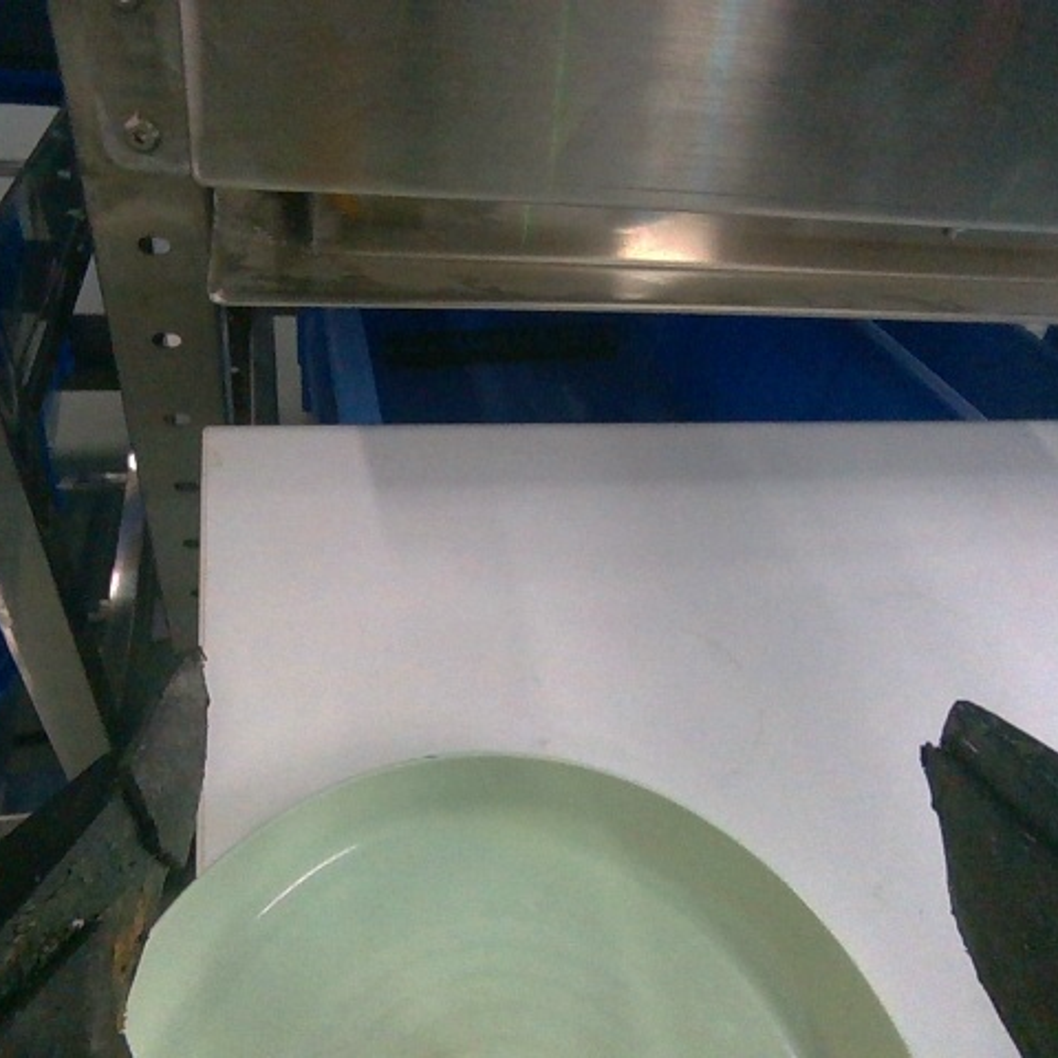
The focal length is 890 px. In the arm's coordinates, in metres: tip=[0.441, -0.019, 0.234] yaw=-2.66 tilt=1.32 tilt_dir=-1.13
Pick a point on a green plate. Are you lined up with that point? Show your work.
Green plate: pixel (486, 926)
Going straight down, the gripper lands: below the picture
Gap right in the picture ≈ 0.010 m
Gap up in the picture ≈ 0.036 m
Picture right, in the arm's axes = (cos(yaw), sin(yaw)) = (cos(-2.66), sin(-2.66)) = (-0.886, -0.463)
Picture up, in the arm's axes = (-sin(yaw), cos(yaw)) = (0.463, -0.886)
Move = gap right × picture right + gap up × picture up = 0.010 × (-0.886, -0.463) + 0.036 × (0.463, -0.886) = (0.008, -0.037) m
Target = tip + move = (0.441, -0.019) + (0.008, -0.037) = (0.449, -0.056) m
Length of the move = √(0.008² + (-0.037)²) = 0.038 m
Lined up (within 0.02 m)? 0.038 ≥ 0.02, so no
